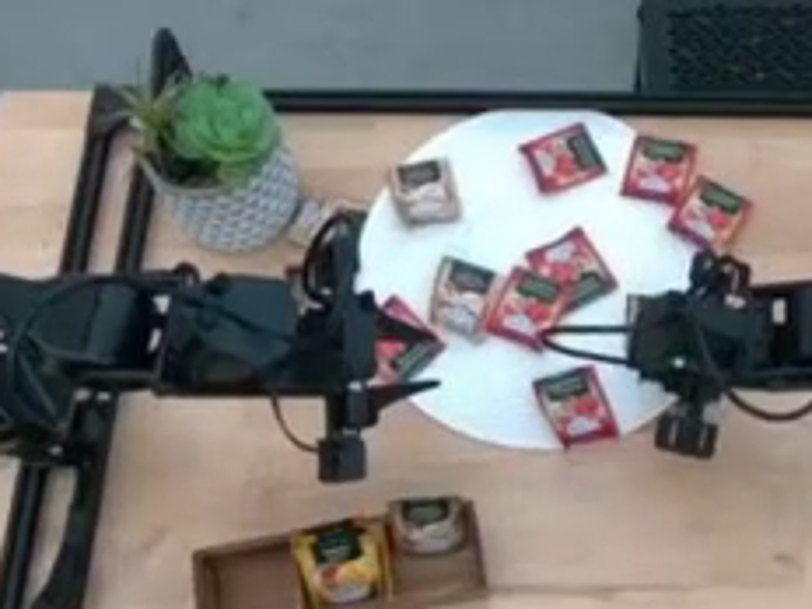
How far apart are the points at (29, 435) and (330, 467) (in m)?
0.288
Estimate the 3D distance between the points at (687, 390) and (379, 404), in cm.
30.7
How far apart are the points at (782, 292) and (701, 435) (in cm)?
17.4
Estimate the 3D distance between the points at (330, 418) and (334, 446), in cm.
3.0
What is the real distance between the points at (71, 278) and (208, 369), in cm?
11.3
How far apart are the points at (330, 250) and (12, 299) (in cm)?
21.8
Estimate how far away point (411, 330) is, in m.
0.863
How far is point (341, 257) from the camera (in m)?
0.828
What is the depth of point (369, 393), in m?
0.825
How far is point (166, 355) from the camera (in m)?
0.733
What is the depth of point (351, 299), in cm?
77.0
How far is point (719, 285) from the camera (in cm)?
99.3
